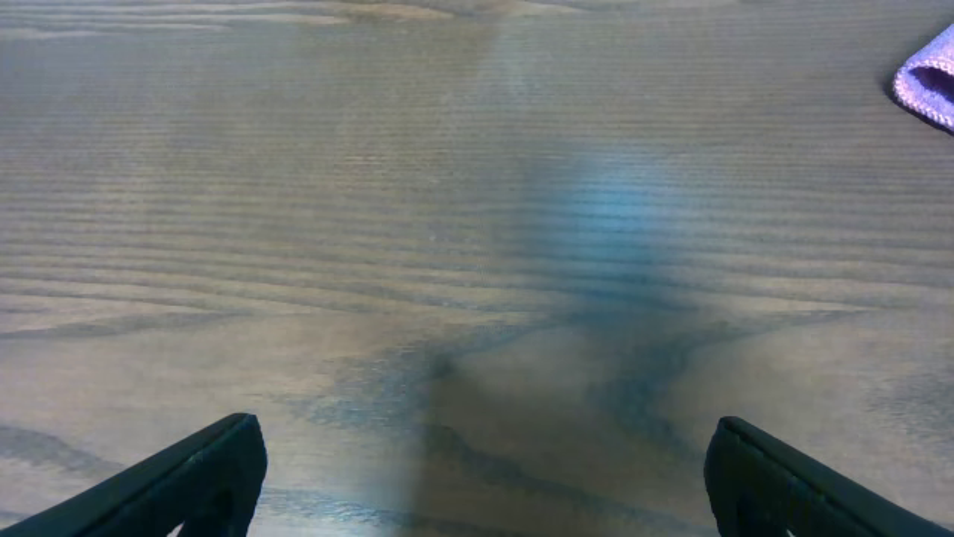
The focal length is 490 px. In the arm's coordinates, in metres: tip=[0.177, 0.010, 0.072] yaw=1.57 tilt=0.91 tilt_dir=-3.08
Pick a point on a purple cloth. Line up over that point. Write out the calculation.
Purple cloth: at (926, 75)
Going straight down, the gripper lands at: (493, 468)
Offset right in the picture ≈ 0.203 m
Offset up in the picture ≈ 0.170 m
Picture right, in the arm's axes = (cos(yaw), sin(yaw)) = (cos(1.57), sin(1.57)) = (0.001, 1.000)
Picture up, in the arm's axes = (-sin(yaw), cos(yaw)) = (-1.000, 0.001)
Move = offset right × picture right + offset up × picture up = 0.203 × (0.001, 1.000) + 0.170 × (-1.000, 0.001) = (-0.170, 0.203) m
Target = tip + move = (0.177, 0.010) + (-0.170, 0.203) = (0.007, 0.213) m
Length of the move = √((-0.170)² + 0.203²) = 0.265 m
Lined up before moving (within 0.02 m)? 0.265 ≥ 0.02, so no
